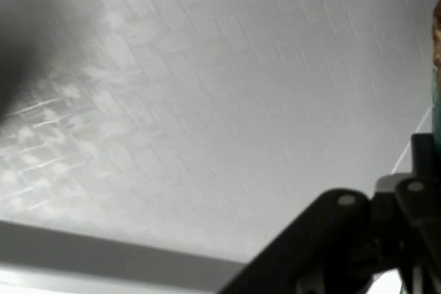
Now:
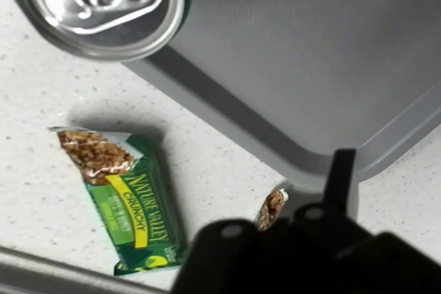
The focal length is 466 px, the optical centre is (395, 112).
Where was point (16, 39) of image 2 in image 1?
out of view
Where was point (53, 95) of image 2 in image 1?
out of view
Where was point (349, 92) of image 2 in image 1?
[299, 184]
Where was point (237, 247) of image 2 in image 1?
on the gripper
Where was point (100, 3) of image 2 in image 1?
out of view
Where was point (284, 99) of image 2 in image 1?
[216, 225]
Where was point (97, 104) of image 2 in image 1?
out of view
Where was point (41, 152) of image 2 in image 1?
out of view
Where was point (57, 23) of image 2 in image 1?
out of view
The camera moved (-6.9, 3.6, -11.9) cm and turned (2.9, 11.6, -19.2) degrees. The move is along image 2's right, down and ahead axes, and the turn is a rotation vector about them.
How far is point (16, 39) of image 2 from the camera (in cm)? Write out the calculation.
In image 1: out of view, so can't triangulate
Depth: about 26.1 cm
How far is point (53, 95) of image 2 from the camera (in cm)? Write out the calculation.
In image 1: out of view, so can't triangulate
Depth: about 28.2 cm
